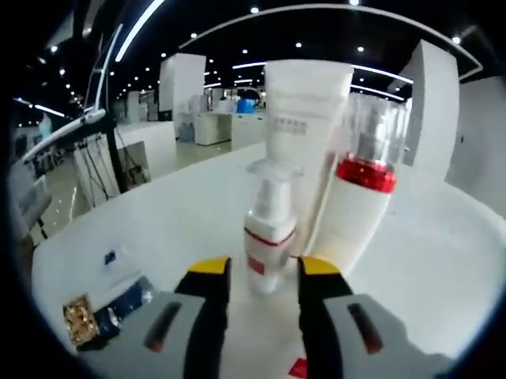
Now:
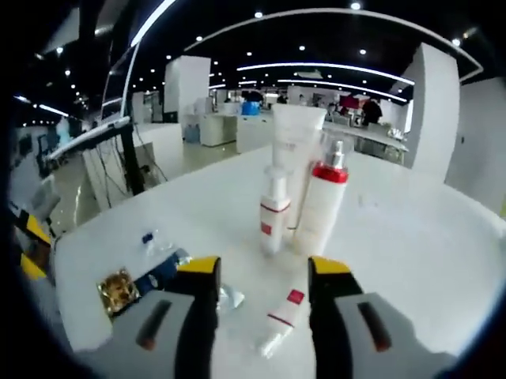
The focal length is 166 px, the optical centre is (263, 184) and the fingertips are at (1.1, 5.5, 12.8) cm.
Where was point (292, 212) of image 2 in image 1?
[300, 236]
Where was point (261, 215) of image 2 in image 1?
[246, 245]
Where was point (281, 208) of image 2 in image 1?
[279, 238]
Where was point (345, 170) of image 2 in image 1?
[389, 168]
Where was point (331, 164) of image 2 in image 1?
[369, 157]
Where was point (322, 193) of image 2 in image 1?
[354, 208]
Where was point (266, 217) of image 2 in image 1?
[254, 249]
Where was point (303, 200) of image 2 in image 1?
[319, 219]
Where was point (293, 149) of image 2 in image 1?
[303, 131]
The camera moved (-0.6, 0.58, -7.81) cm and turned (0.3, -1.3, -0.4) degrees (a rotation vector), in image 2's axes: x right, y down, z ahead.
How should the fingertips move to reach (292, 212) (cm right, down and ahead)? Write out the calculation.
Match in image 1: (300, 236)
Lens distortion: too large to triangulate
Estimated depth: about 19.7 cm
Right of the camera = (x - centre x) * depth / focal length = (292 - 263) * 19.7 / 166 = 3.4 cm
Down from the camera = (y - centre y) * depth / focal length = (212 - 184) * 19.7 / 166 = 3.3 cm
From the fingertips = (right, down, depth) - fingertips = (3.4, 3.3, 19.7) - (1.1, 5.5, 12.8) = (2.3, -2.2, 6.9) cm
If I closed now, would that point be between the fingertips? no
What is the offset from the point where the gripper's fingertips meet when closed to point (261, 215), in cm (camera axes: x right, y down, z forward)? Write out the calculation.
Match in image 1: (246, 245)
Lens distortion: small
Corrected for the turn = (246, 245) rotated by (-0.3, 1.3, 0.4) degrees = (249, 246)
Parallax in y = 246 - 215 = 31 px
Pixels from centre = 246 - 184 = 62 px
Depth = (focal length * move down - pixels from centre * move ahead) / parallax = (166 * 0.58 - 62 * (-7.81)) / 31 = (96.28 - (-484.22)) / 31 = 580.5 / 31 = 18.7 cm
Right of the camera = (x - centre x) * depth / focal length = (261 - 263) * 18.7 / 166 = -0.2 cm
Down from the camera = (y - centre y) * depth / focal length = (215 - 184) * 18.7 / 166 = 3.5 cm
From the fingertips = (right, down, depth) - fingertips = (-0.2, 3.5, 18.7) - (1.1, 5.5, 12.8) = (-1.3, -2.0, 5.9) cm
If I closed now, would that point be between the fingertips? no
